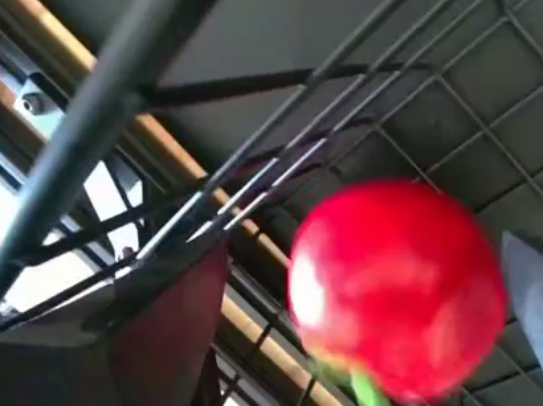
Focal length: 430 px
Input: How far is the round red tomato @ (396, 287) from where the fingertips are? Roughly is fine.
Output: ~1 in
